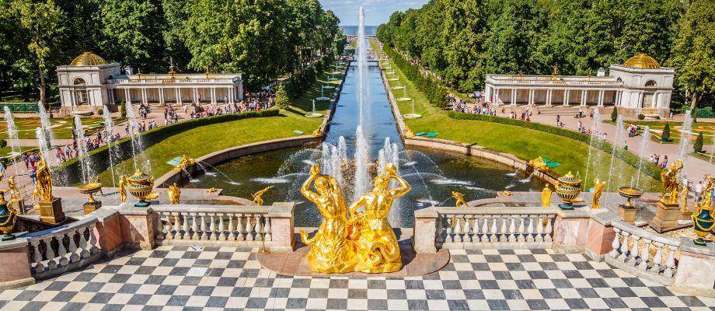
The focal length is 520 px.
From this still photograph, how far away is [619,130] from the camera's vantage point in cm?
5969

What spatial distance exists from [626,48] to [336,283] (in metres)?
75.7

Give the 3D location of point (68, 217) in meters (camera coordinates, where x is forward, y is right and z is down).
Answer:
(24.78, -13.85, 2.96)

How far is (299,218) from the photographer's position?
32.3 meters

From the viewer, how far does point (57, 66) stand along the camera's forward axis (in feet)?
231

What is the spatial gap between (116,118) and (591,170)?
54.6 m

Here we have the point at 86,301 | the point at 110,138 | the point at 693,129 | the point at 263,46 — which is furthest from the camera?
the point at 263,46

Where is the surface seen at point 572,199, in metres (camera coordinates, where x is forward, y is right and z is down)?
(16.38, 6.79, 1.39)

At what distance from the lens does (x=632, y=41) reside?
76.1m

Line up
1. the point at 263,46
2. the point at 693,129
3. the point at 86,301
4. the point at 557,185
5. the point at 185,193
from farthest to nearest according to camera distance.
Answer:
1. the point at 263,46
2. the point at 693,129
3. the point at 185,193
4. the point at 557,185
5. the point at 86,301

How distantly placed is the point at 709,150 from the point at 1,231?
5631cm

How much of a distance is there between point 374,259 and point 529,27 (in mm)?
71690

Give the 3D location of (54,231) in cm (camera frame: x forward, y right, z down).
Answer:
(1500, -877, 219)

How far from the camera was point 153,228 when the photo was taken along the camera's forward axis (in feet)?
56.9

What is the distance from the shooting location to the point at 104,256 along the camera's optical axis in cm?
1638

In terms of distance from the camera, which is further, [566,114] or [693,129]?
[566,114]

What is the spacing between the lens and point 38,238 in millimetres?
14680

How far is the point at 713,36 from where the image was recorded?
218 ft

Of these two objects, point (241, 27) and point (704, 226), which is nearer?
point (704, 226)

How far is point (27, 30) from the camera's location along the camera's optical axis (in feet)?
219

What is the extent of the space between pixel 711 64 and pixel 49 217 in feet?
244

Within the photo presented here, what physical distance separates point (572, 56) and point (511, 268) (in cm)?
7237

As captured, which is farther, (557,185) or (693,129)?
(693,129)
